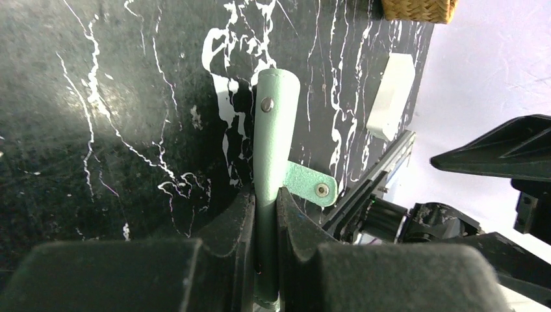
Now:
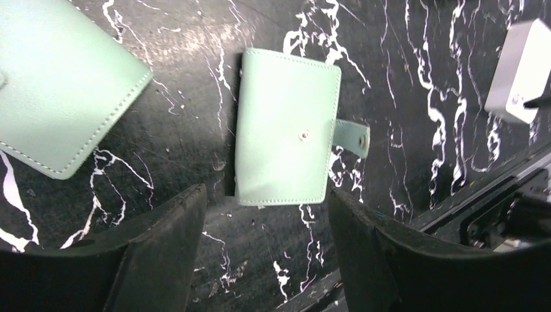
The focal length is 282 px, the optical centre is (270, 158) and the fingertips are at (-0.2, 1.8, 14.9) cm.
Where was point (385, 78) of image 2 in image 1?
[306, 98]
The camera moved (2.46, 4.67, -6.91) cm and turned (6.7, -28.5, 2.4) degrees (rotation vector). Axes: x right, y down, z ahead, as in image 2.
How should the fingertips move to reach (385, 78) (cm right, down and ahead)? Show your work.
Same point in image 1: (306, 98)
Lens distortion: small
With the camera's turn undone = (306, 98) rotated by (-6.7, 28.5, -2.4) degrees = (468, 118)
Disparity in x = 468 - 385 = 83 px
Pixels from centre = 468 - 270 = 198 px
Depth = (focal length · move right - pixels from centre · move ahead) / disparity = (282 · 2.46 - 198 · (-6.91)) / 83 = (693.72 - (-1368.18)) / 83 = 2061.9 / 83 = 24.8 cm
Right of the camera = (x - centre x) · depth / focal length = (385 - 270) · 24.8 / 282 = 10.1 cm
Down from the camera = (y - centre y) · depth / focal length = (78 - 158) · 24.8 / 282 = -7.0 cm
Offset = (right, down, depth) - fingertips = (10.1, -7.0, 24.8) - (-0.2, 1.8, 14.9) = (10.3, -8.8, 9.9) cm
Between the fingers? no
